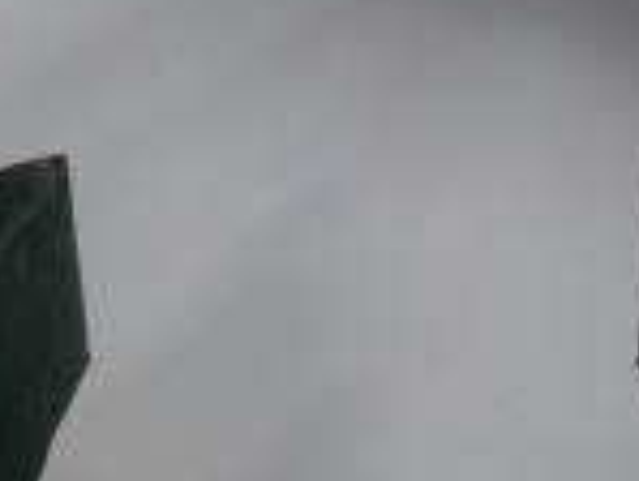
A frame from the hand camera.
- Is it the spot at (92, 380) or the spot at (593, 229) that's farther from the camera? Answer in JSON.
- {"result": "spot at (593, 229)"}
- Depth estimate for the spot at (23, 100), please. (Unit: inches) Answer in JSON.
- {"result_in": 8.0}
- I'd like the distance from the camera to the spot at (606, 367). (Unit: inches) Answer in JSON.
- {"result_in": 7.9}
- How much more distant from the viewpoint is the spot at (388, 40) than the spot at (413, 358)? (Unit: inches) Answer in JSON.
- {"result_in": 1.9}
